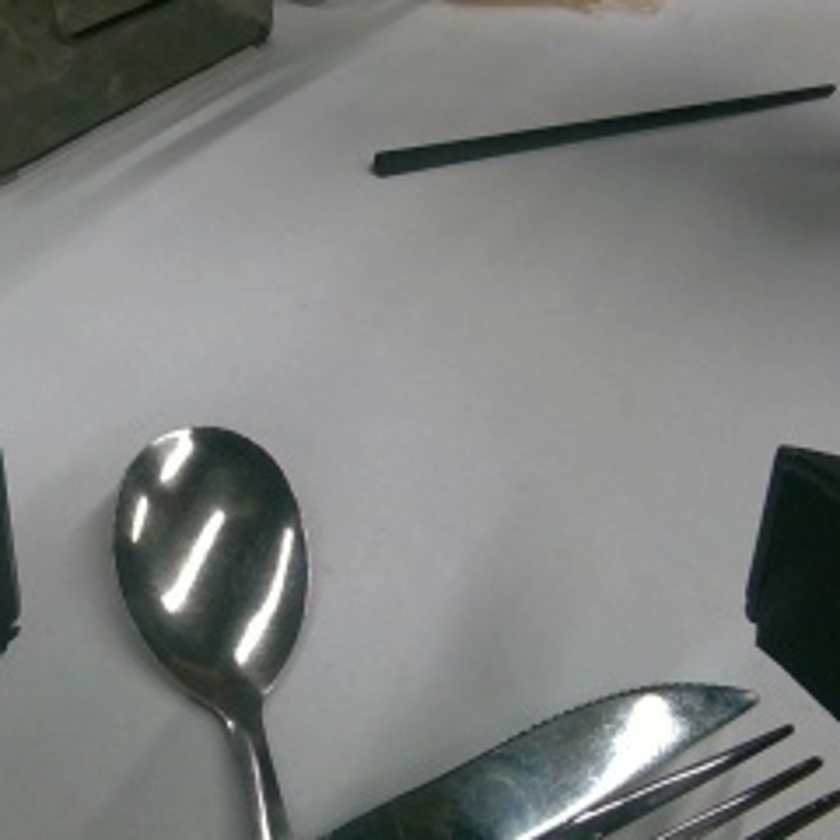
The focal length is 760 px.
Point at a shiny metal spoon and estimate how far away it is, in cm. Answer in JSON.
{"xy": [211, 540], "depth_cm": 13.9}
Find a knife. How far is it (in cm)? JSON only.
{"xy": [544, 775], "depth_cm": 12.5}
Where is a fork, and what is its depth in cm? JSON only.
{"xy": [635, 803], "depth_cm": 12.4}
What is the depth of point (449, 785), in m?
0.12
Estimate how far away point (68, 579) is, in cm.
14.1
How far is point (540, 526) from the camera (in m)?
0.16
